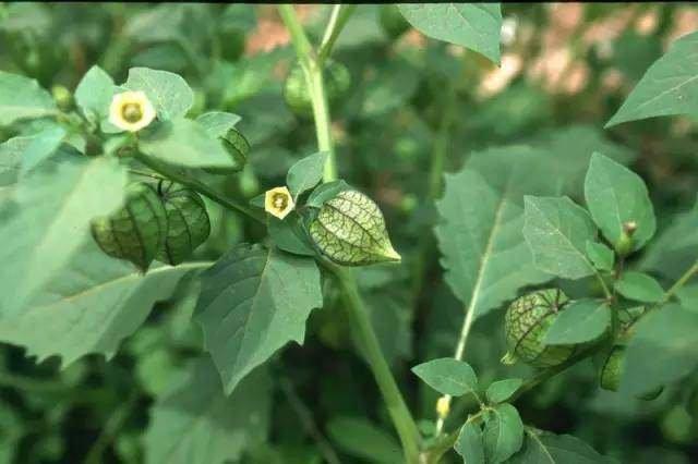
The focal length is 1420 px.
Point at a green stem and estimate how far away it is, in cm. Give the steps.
Pixel: (345, 276)
Opposite edges: (286, 4), (407, 462)
Apparent size = √((407 − 286)² + (462 − 4)²) = 474 px
Actual size ≈ 14.9 cm
Depth = focal length × actual size / apparent size = 1420 × 14.9 / 474 = 44.6 cm
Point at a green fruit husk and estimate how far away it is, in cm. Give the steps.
Pixel: (133, 227)
Opposite edges: (116, 257), (155, 190)
Apparent size = √((155 − 116)² + (257 − 190)²) = 78 px
Actual size ≈ 2.1 cm
Depth = focal length × actual size / apparent size = 1420 × 2.1 / 78 = 38.2 cm
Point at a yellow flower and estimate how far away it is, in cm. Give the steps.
Pixel: (131, 111)
Opposite edges: (109, 110), (154, 112)
Apparent size = √((154 − 109)² + (112 − 110)²) = 45 px
Actual size ≈ 1.2 cm
Depth = focal length × actual size / apparent size = 1420 × 1.2 / 45 = 37.9 cm
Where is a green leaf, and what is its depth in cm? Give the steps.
Pixel: (489, 228)
Opposite edges: (478, 315), (497, 149)
Apparent size = √((497 − 478)² + (315 − 149)²) = 167 px
Actual size ≈ 6.1 cm
Depth = focal length × actual size / apparent size = 1420 × 6.1 / 167 = 51.9 cm
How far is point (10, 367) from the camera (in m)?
0.654
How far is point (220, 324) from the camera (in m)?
0.411
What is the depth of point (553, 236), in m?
0.407
